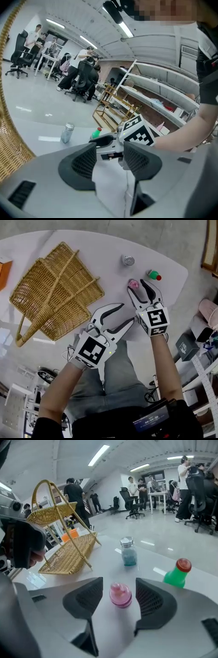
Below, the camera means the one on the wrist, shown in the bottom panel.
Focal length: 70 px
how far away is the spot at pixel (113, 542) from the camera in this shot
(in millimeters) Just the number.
339
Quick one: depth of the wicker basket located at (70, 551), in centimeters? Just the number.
34.7
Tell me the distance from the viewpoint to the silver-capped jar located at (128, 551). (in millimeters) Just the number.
161
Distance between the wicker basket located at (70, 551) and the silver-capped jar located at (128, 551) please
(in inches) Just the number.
12.2
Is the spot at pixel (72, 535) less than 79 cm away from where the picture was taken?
Yep
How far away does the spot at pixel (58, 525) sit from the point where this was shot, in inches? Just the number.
105.3
